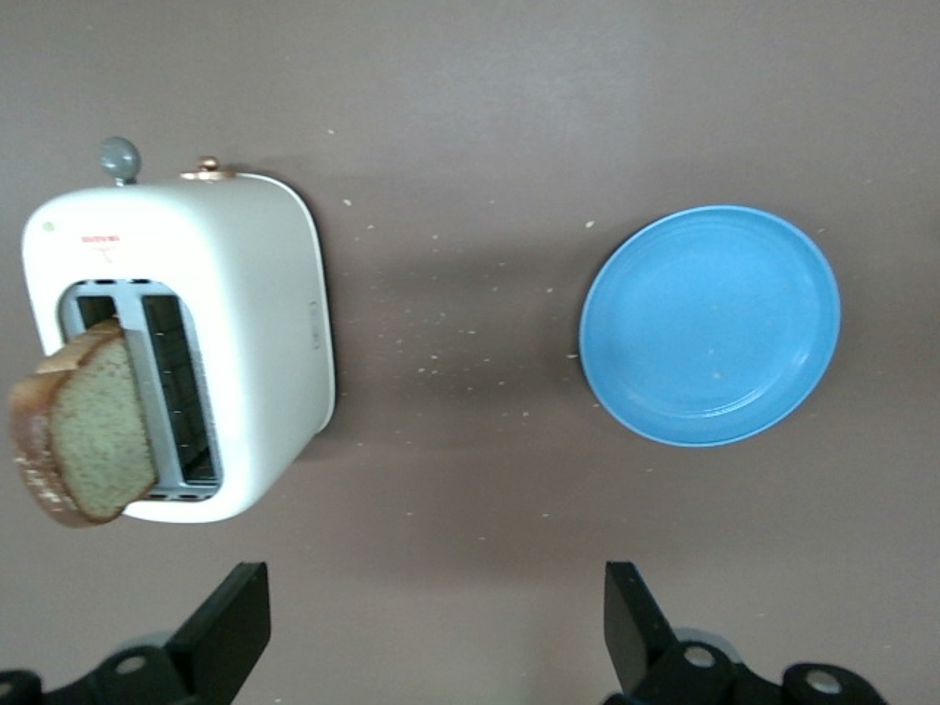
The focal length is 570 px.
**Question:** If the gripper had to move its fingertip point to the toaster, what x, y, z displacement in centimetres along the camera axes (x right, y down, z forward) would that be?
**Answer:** (-14.4, -11.8, 15.8)

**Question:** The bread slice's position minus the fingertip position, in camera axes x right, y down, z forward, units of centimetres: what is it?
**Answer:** (-20.6, -3.2, 14.3)

